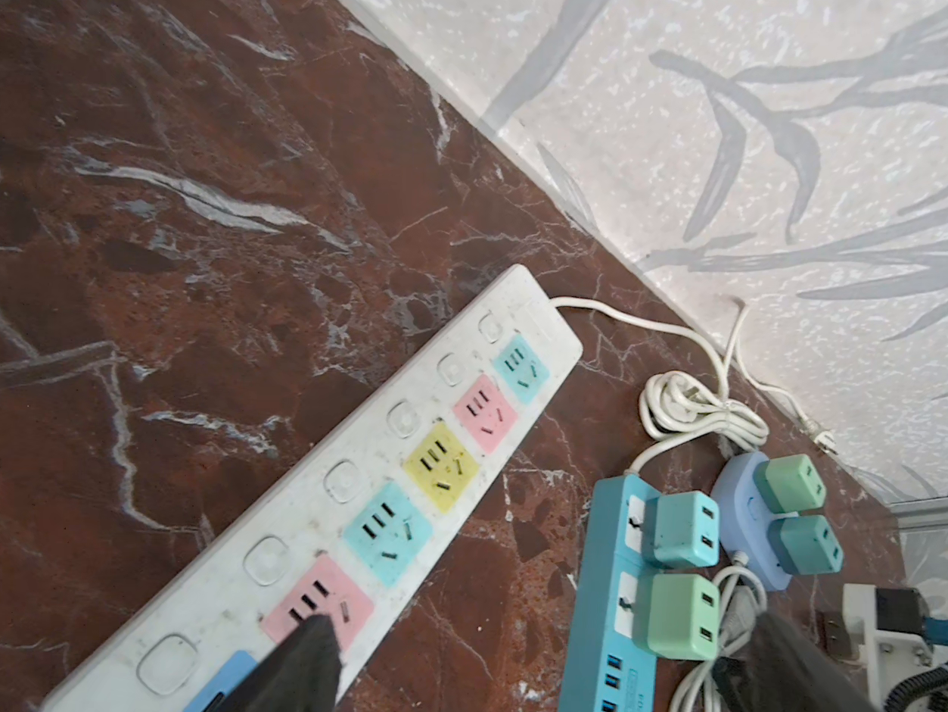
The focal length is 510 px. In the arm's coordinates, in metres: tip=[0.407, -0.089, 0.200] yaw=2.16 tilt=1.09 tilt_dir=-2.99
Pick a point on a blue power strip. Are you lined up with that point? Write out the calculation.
Blue power strip: at (604, 704)
Spot straight below the gripper: (263, 640)
Error right in the image ≈ 0.186 m
Error up in the image ≈ -0.034 m
Image right, in the arm's axes = (cos(yaw), sin(yaw)) = (cos(2.16), sin(2.16)) = (-0.556, 0.831)
Image up, in the arm's axes = (-sin(yaw), cos(yaw)) = (-0.831, -0.556)
Move = error right × image right + error up × image up = 0.186 × (-0.556, 0.831) + (-0.034) × (-0.831, -0.556) = (-0.075, 0.173) m
New position = tip + move = (0.407, -0.089) + (-0.075, 0.173) = (0.332, 0.084) m
Length of the move = √((-0.075)² + 0.173²) = 0.189 m
Lined up (within 0.02 m)? 0.189 ≥ 0.02, so no
